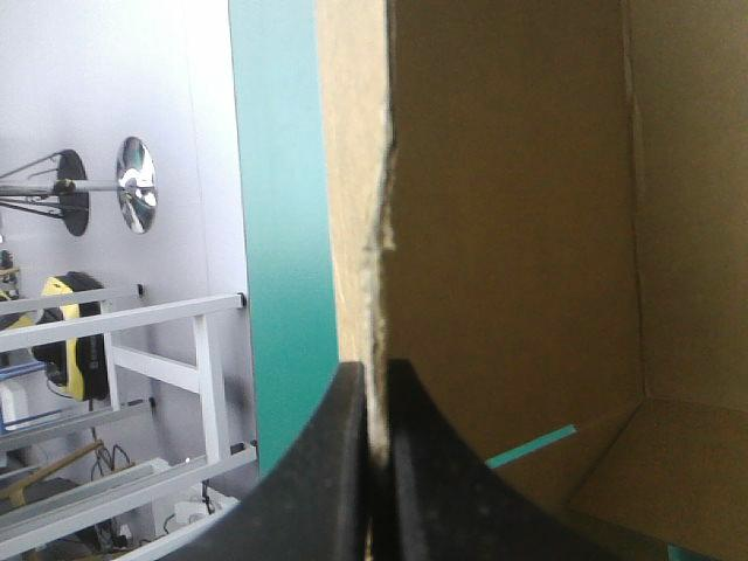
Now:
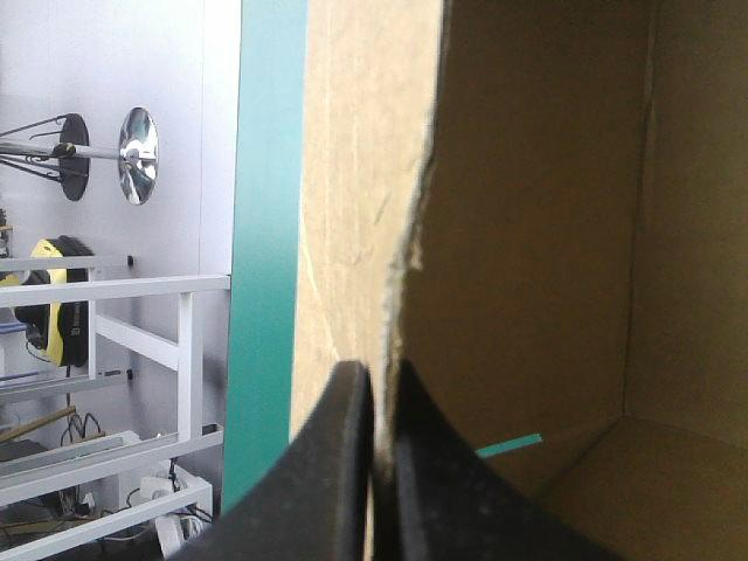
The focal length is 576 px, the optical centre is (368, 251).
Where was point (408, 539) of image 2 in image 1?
on the gripper
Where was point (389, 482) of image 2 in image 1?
on the gripper
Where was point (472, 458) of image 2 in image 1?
on the gripper
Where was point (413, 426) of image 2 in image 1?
on the gripper
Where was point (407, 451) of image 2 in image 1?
on the gripper
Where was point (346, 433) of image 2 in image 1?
on the gripper
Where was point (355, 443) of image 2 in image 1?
on the gripper
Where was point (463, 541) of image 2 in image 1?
on the gripper
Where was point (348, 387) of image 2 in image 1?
on the gripper
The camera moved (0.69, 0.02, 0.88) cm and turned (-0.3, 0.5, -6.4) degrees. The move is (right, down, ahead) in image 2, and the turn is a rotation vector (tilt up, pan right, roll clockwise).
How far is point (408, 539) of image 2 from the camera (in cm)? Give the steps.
Match in image 1: it moves with the camera, so can't triangulate
Depth by eye ~ 6.2 cm
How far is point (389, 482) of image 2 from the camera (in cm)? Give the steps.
Match in image 1: it moves with the camera, so can't triangulate
Depth by eye ~ 8.8 cm
